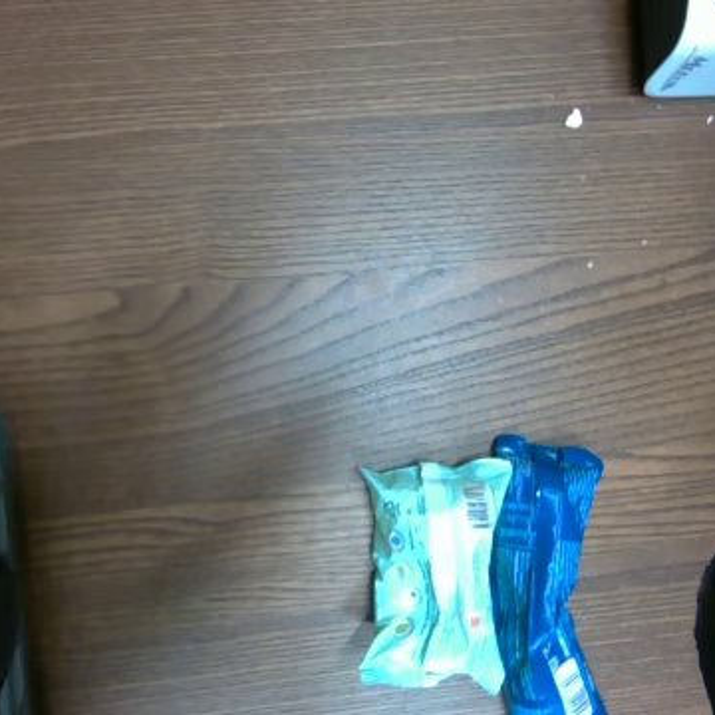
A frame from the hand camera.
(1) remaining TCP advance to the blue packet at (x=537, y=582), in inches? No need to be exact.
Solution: Approximately 8 in
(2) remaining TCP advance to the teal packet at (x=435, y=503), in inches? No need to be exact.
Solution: Approximately 8 in
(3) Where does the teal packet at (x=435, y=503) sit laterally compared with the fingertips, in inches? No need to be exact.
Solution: Right: 2 in
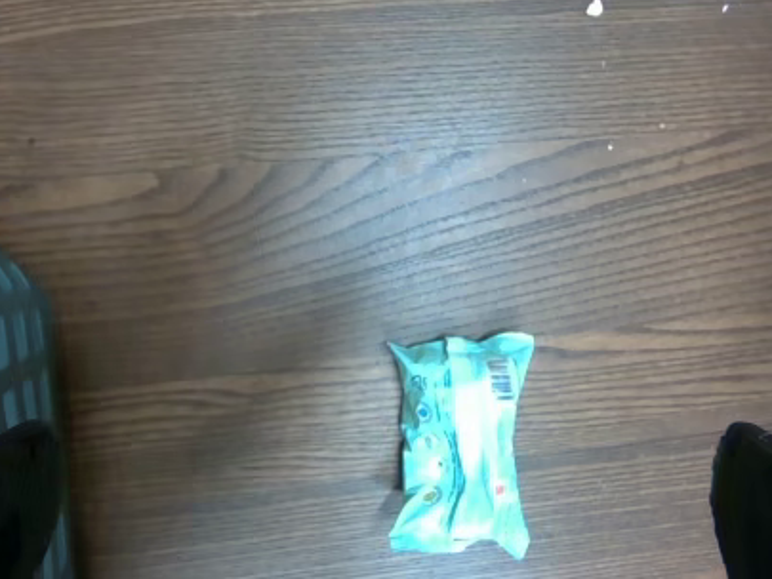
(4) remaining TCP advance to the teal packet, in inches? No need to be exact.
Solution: Approximately 8 in
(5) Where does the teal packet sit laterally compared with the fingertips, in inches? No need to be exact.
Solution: Right: 2 in
